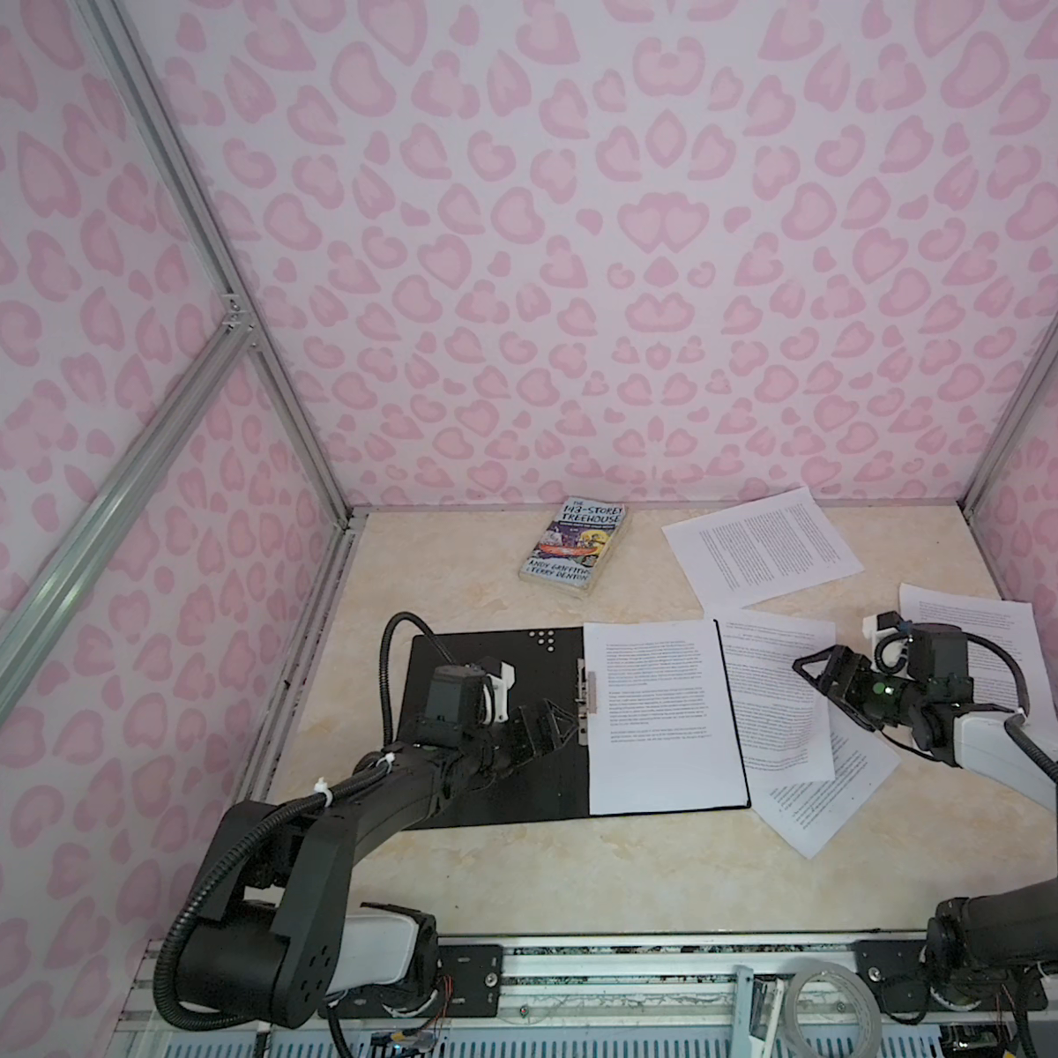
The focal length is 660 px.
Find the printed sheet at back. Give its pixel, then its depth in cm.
(776, 544), 118.1 cm
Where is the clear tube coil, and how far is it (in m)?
(796, 1043), 0.712 m
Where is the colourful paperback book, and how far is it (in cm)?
(569, 550), 113.3 cm
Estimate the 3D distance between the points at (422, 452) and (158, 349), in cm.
43.0
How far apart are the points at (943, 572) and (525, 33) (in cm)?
98.6
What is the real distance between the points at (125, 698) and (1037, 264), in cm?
129.9
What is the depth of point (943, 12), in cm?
72.8
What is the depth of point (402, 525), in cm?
121.6
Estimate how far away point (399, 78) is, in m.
0.769
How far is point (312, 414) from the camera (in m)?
1.109
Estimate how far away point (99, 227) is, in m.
0.715
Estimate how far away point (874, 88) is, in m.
0.779
